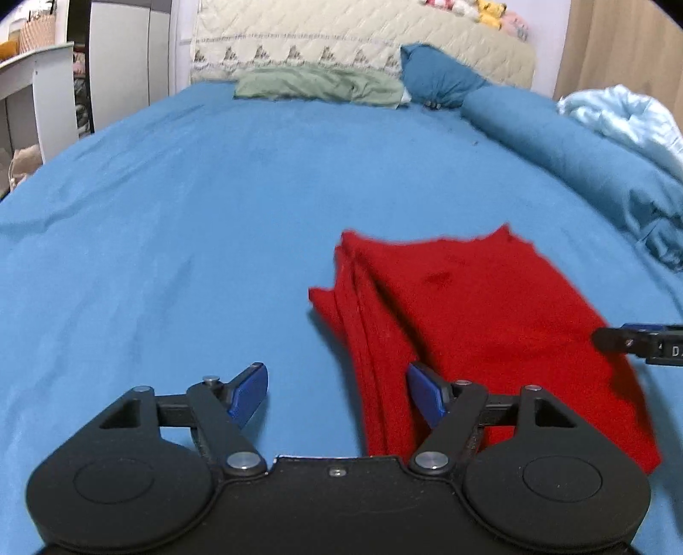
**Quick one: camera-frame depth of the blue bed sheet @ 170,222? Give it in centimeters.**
Maybe 27.6 centimeters.

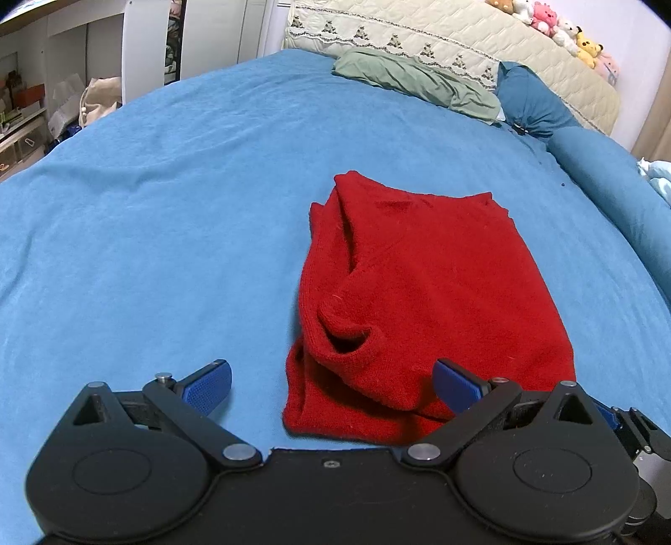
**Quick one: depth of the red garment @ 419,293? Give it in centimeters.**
Maybe 18.7 centimeters.

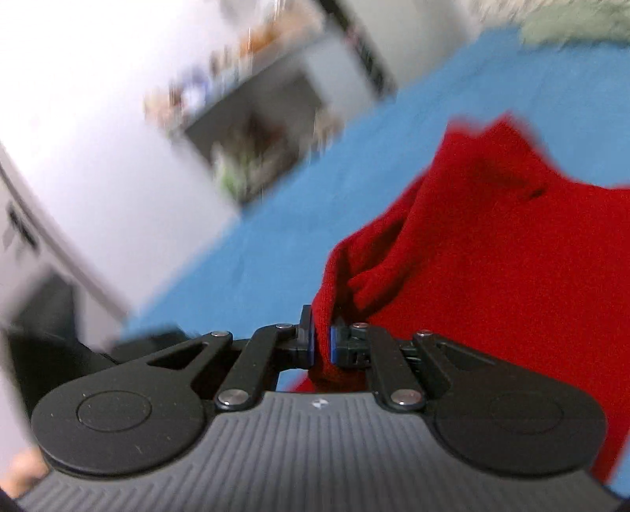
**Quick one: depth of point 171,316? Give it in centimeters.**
Maybe 39.2 centimeters.

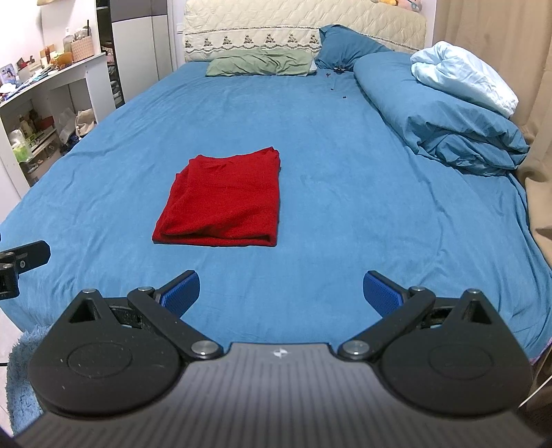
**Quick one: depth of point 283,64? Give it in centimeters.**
Maybe 132.5 centimeters.

